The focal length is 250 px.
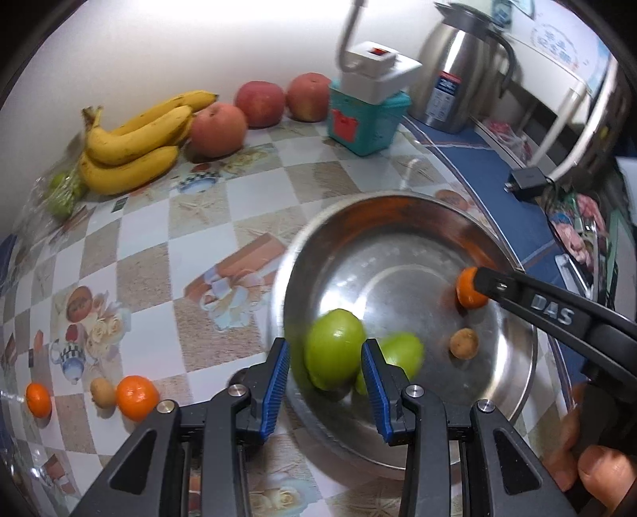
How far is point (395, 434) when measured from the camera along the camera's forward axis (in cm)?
6.2

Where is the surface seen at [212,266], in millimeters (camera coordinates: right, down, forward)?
(-94, -12, 192)

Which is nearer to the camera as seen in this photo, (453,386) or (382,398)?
(382,398)

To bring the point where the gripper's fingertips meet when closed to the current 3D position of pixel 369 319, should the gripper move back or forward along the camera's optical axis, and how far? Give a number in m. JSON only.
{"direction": "forward", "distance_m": 0.057}

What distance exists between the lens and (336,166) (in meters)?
0.260

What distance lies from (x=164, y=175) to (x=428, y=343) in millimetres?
341

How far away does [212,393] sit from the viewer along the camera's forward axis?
0.152 metres

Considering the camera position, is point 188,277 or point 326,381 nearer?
point 326,381

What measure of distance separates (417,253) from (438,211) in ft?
0.154

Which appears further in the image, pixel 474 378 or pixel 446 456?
pixel 474 378

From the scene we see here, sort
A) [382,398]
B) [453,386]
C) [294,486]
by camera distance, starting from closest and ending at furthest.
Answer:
[382,398] → [294,486] → [453,386]

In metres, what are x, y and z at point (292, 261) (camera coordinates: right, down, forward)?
(-0.021, -0.013, 0.166)

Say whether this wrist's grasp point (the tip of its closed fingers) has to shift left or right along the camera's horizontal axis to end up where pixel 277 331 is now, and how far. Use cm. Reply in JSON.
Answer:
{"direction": "left", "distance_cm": 2.7}

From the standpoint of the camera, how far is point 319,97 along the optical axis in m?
0.267

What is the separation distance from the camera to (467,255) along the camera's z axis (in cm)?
21.4

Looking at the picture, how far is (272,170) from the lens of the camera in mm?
246

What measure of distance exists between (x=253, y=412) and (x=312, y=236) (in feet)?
0.441

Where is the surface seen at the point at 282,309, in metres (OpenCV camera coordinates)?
(-0.025, 0.018, 0.152)

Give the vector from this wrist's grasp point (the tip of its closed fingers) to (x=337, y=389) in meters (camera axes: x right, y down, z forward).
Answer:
(0.011, 0.042, 0.029)

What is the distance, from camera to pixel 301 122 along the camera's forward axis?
0.306 m

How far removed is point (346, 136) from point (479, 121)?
0.432 m

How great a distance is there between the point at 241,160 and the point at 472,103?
423 mm

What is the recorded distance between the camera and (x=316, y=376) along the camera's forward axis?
14.4 centimetres

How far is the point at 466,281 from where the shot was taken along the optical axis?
181mm

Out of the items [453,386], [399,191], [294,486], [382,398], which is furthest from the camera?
[399,191]

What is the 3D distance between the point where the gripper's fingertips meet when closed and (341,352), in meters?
0.019

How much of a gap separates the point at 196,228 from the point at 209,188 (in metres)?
0.053
